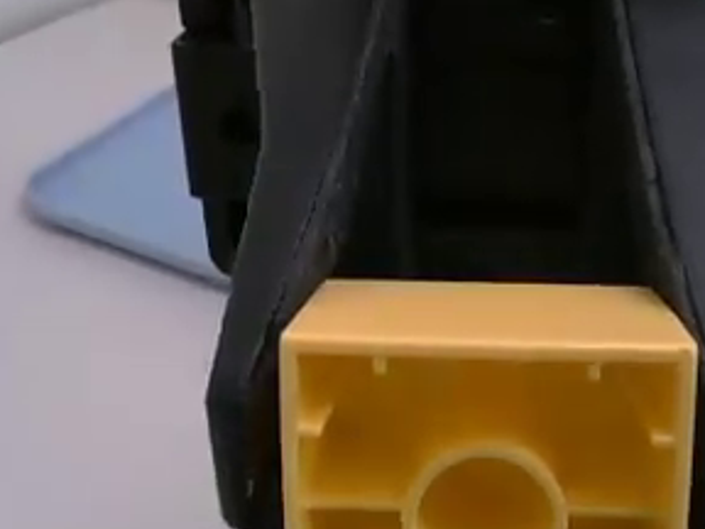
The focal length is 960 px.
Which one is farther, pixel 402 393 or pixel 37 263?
pixel 37 263

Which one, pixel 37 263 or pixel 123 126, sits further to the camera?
pixel 123 126

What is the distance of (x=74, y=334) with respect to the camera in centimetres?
50.1

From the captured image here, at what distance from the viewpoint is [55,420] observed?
447 mm

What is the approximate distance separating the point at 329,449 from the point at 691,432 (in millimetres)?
28

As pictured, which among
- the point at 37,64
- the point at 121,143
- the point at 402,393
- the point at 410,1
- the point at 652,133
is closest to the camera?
the point at 402,393

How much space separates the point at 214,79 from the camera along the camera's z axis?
0.15 meters

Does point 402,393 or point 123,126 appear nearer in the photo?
point 402,393

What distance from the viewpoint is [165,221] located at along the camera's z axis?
60.7 centimetres

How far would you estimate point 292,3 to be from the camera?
115 mm

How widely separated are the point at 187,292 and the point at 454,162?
42.4cm

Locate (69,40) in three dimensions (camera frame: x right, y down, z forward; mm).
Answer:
(-235, -188, 822)

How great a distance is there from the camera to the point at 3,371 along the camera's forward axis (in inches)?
18.37

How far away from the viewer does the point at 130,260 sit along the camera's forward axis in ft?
1.86

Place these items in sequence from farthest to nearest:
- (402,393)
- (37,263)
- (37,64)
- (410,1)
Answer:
(37,64) → (37,263) → (410,1) → (402,393)

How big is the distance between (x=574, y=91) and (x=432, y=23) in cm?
2.3

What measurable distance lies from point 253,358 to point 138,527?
0.35m

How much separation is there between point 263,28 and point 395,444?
0.06 metres

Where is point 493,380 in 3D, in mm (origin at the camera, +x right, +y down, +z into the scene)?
(11, 9, 73)

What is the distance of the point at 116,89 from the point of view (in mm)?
761

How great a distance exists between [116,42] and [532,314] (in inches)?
32.23

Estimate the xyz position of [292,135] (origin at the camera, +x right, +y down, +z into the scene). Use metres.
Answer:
(-0.006, -0.013, 0.099)

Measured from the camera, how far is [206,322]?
21.11 inches
